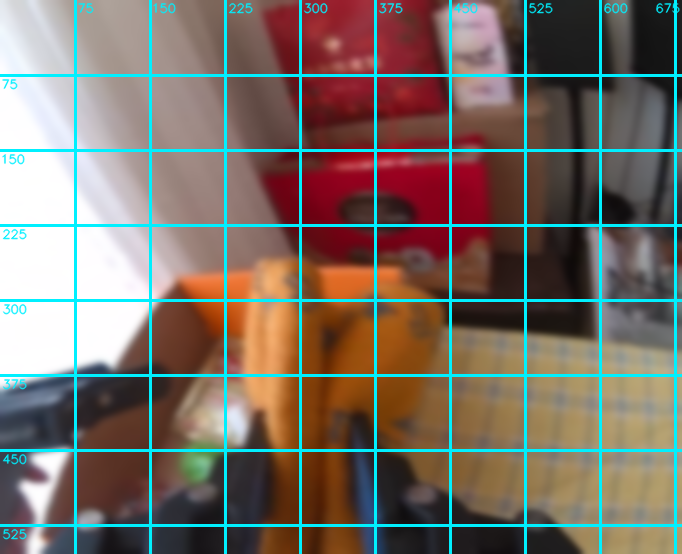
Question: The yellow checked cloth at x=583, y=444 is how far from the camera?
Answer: About 22.6 centimetres

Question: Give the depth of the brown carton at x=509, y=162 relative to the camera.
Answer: About 50.8 centimetres

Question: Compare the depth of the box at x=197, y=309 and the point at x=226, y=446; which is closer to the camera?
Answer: The point at x=226, y=446

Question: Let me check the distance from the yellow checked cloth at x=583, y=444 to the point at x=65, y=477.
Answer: About 43.0 centimetres

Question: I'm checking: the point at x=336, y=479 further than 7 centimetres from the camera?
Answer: Yes

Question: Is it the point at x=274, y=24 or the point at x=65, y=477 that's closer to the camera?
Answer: The point at x=65, y=477

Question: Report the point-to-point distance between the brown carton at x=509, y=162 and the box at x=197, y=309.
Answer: About 47.5 centimetres

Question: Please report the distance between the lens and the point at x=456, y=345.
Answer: About 32.5 centimetres

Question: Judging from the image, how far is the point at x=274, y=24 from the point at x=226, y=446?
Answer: About 55.1 centimetres

